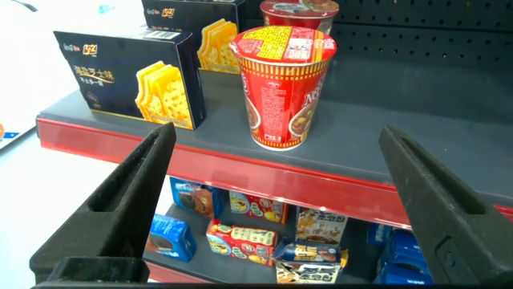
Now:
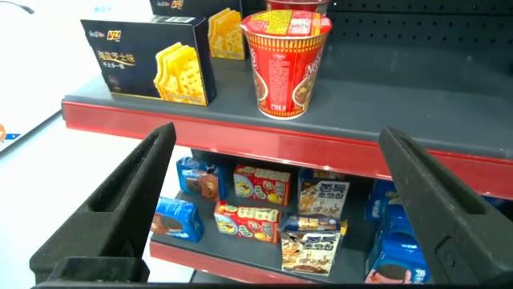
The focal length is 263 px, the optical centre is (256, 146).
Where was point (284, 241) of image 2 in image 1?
[279, 269]
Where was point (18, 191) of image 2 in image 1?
[14, 191]
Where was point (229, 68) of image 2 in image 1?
[223, 84]
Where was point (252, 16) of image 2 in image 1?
[245, 33]
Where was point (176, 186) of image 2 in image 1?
[169, 200]
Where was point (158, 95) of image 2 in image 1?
[141, 116]
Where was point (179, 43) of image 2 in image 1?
[161, 62]
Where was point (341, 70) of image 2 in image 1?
[346, 90]
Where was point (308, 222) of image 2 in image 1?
[305, 251]
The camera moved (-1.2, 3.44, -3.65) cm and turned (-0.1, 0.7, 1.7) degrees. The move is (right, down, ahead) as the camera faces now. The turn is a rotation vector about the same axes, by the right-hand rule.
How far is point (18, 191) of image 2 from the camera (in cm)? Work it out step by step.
Match in image 1: (14, 191)
Lens distortion: small
Corrected for the turn = (14, 191) rotated by (0.1, -0.7, -1.7) degrees = (10, 198)
Parallax in x = 10 - 18 = -8 px, too small to triangulate
Depth by eye ≈ 146.9 cm
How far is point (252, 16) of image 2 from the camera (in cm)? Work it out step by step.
Match in image 1: (245, 33)
Lens distortion: small
Corrected for the turn = (245, 33) rotated by (0.1, -0.7, -1.7) degrees = (238, 33)
Parallax in y = 33 - 16 = 17 px
Pixels from centre = 33 - 146 = -113 px
Depth = (focal length * move down - pixels from centre * move ahead) / parallax = (263 * 3.44 - (-113) * (-3.65)) / 17 = (904.72 - 412.45) / 17 = 492.27 / 17 = 29.0 cm
